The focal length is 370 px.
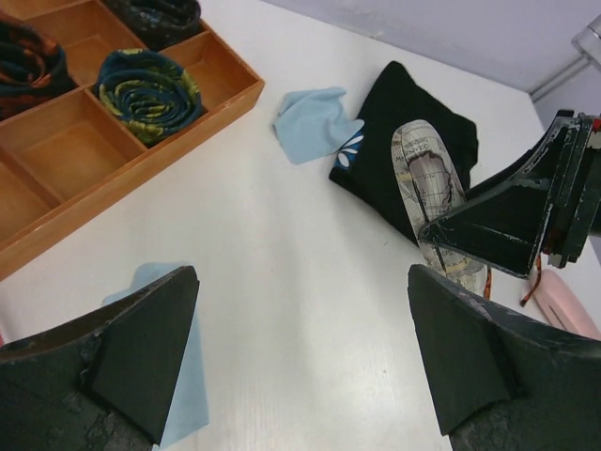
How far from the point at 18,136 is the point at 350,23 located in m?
0.533

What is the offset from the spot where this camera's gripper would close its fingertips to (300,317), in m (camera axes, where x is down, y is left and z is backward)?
(0.079, 0.004, -0.240)

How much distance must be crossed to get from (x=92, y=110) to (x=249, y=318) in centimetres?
25.1

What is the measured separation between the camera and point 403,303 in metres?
0.453

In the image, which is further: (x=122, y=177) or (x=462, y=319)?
(x=122, y=177)

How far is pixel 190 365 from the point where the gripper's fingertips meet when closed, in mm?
230

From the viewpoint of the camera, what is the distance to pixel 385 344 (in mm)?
421

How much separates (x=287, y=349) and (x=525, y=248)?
0.779ft

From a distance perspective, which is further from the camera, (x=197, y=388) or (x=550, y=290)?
(x=550, y=290)

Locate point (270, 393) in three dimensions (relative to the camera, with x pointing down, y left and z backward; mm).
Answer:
(160, 34, -347)

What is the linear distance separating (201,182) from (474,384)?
1.172 ft

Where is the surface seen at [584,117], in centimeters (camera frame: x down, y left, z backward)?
(-6.0, -15.6, -20.3)

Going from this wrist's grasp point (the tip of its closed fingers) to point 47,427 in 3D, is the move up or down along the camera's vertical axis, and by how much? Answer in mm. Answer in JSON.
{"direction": "down", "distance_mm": 17}

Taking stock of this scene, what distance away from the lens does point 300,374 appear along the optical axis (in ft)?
1.203

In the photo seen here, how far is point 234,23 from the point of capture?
516mm

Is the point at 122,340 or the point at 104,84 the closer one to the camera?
the point at 122,340

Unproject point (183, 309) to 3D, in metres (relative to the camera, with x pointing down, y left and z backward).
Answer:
(0.030, 0.044, -0.130)

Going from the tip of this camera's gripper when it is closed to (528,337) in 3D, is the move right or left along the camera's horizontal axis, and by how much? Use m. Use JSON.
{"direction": "right", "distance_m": 0.048}

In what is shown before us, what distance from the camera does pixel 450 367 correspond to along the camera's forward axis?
10.5 centimetres

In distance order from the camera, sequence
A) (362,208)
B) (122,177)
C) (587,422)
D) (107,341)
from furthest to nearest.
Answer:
(362,208) > (122,177) > (107,341) > (587,422)

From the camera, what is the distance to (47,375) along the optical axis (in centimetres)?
6.2

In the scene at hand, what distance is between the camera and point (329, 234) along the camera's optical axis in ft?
1.462

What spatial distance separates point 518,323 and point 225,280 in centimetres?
31.5

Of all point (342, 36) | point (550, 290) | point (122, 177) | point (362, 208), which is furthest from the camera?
point (342, 36)

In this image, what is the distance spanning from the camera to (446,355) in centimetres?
10.8

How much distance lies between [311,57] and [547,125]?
628 millimetres

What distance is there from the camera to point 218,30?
0.497m
